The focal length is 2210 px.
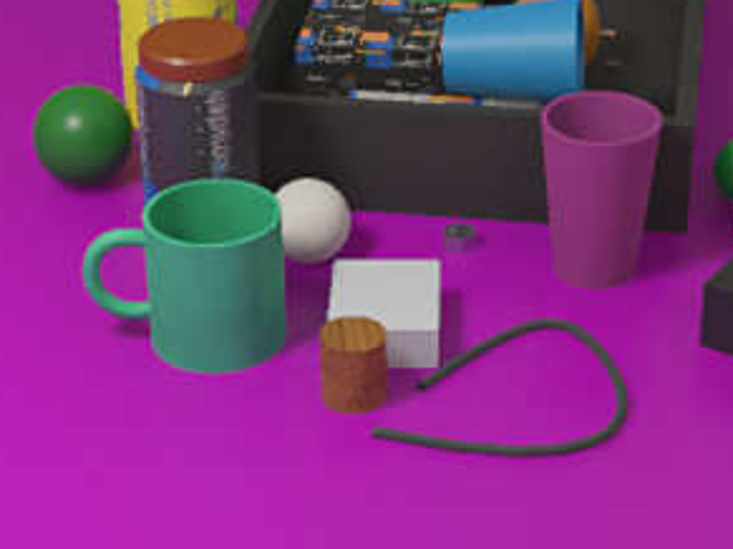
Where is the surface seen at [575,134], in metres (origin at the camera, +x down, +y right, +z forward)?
(-0.084, 0.125, 1.330)

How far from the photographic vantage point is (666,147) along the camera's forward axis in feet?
4.441

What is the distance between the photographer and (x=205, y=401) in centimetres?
122.8

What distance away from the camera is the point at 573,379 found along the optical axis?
1243mm

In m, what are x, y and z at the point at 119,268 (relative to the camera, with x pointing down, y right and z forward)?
(-0.004, -0.152, 1.355)

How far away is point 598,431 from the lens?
1.189m

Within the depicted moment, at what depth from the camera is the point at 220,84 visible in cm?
128.0

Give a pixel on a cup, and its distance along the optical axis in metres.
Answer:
(598, 185), 1.281 metres

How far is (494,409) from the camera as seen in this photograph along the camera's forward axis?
1.219 m

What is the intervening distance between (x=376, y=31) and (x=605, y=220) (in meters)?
0.267

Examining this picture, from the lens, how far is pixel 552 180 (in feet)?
4.264

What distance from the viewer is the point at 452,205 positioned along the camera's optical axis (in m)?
1.399

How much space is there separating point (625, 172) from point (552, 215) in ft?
0.195
